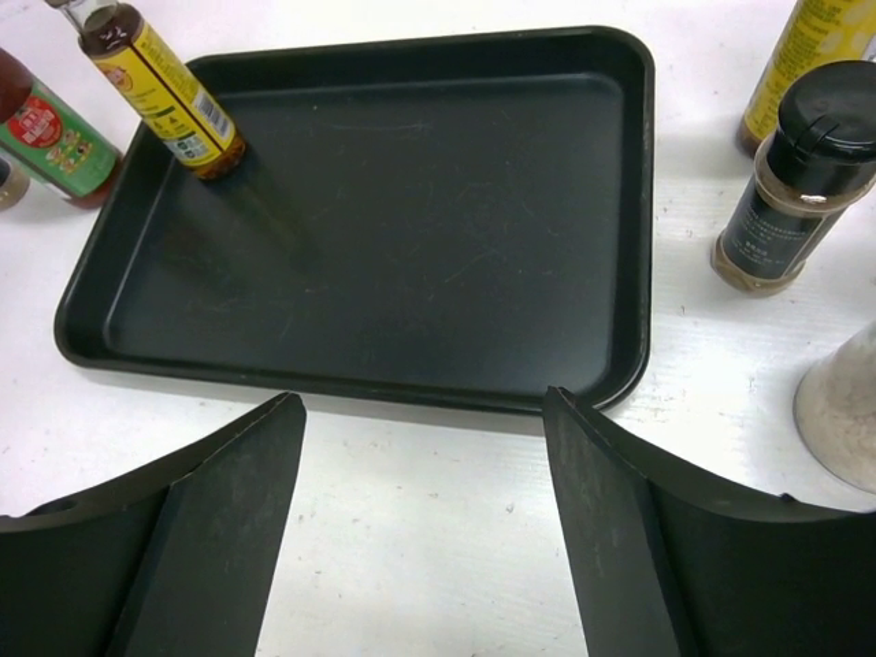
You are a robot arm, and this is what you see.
Moving forward 5.8 centimetres along where it's aimed, does the hand stay short of the pale jar located at 842,412? Reply YES or NO. Answer: NO.
What's the distance from the claw tips to the red label located at 48,144, in cm? Answer: 33.7 centimetres.
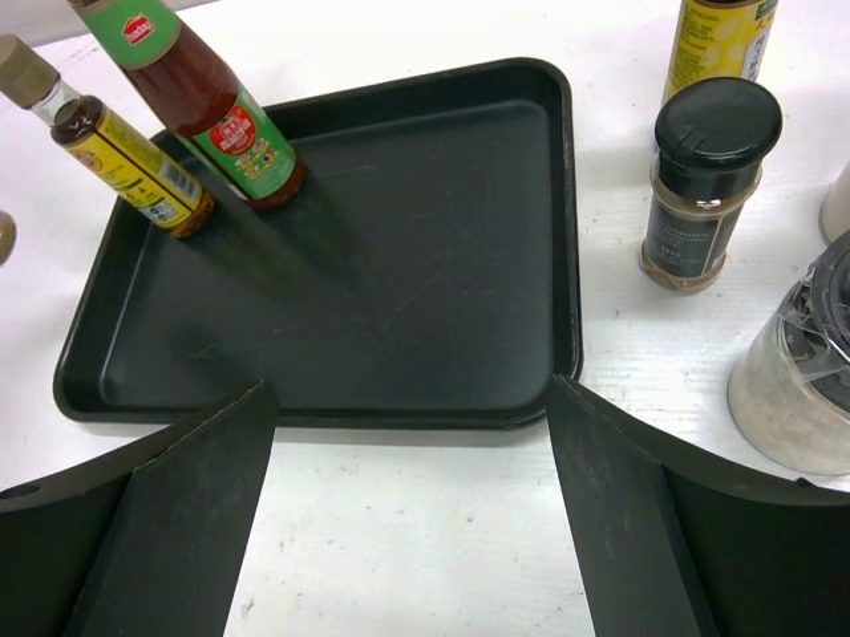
Moving forward 4 centimetres along where it's aimed, does the hand stay short of the dark black-capped jar located at 704,186? Reply YES or NO. Answer: YES.
What's the distance from the claw tips to the pale jar located at 797,378, in cm? Answer: 12.4 centimetres.
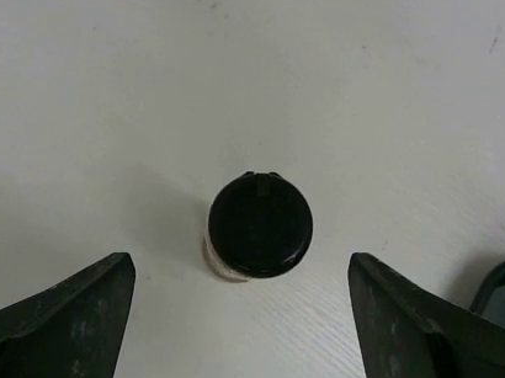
Moving forward 5.1 centimetres along where it's aimed, does the hand stay short of the black cap located at 260,225? Reply YES or NO. Answer: NO.
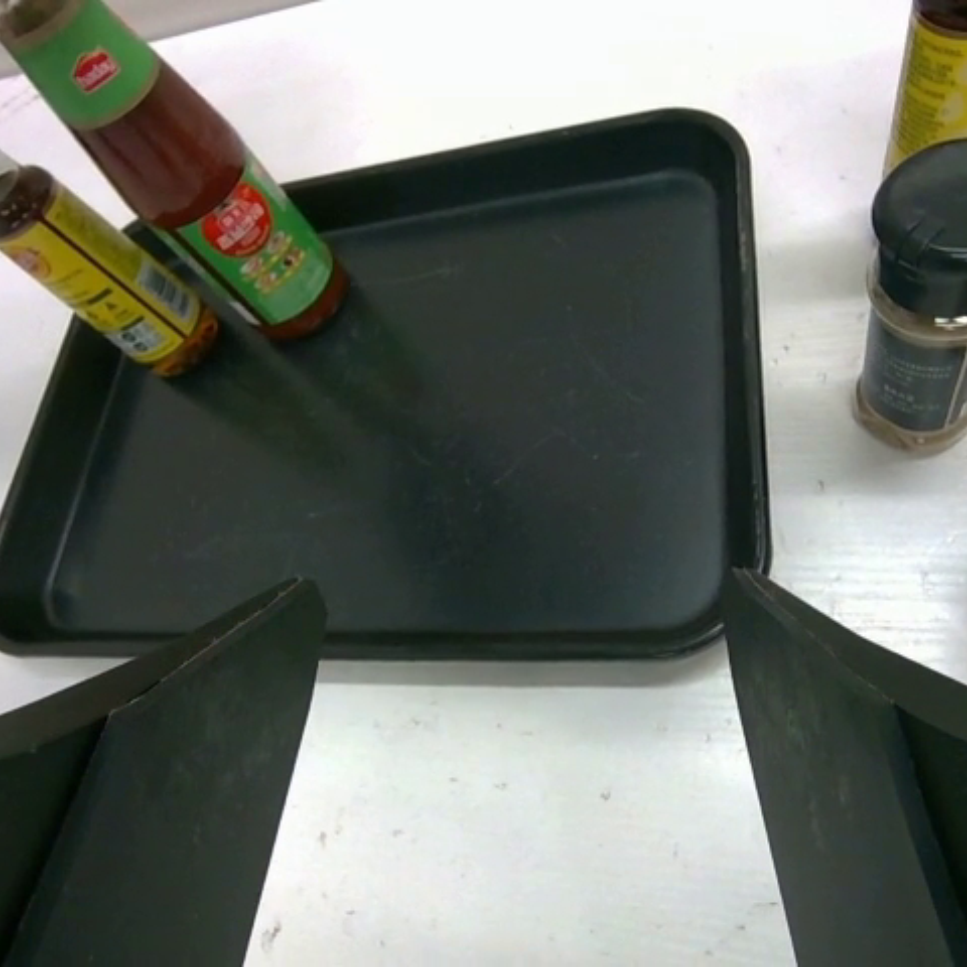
Moving forward 40 centimetres along where it's aimed, does the hand stay short of the black tray located at 506,403? Reply YES or NO. Answer: NO.
